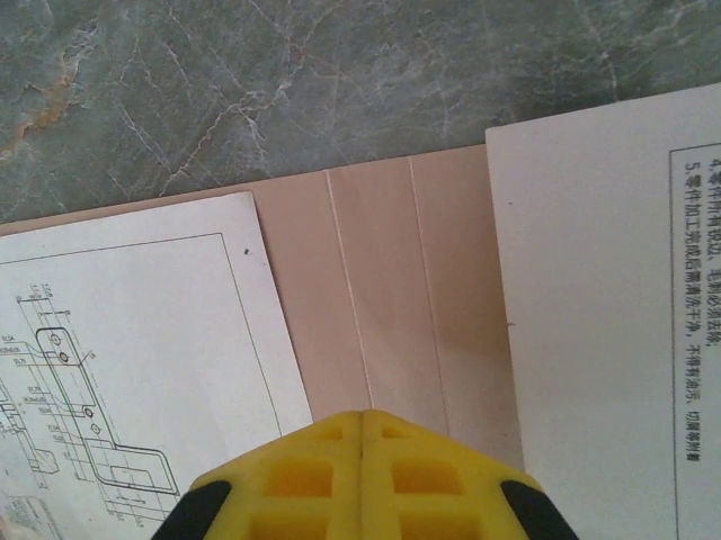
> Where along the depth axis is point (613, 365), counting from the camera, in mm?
92 mm
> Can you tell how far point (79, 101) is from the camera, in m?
0.128 m
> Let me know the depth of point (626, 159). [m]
0.079 m
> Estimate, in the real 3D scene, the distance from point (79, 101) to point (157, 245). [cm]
4.8 cm
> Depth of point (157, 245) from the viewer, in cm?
13.1 cm
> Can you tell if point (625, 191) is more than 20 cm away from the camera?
No
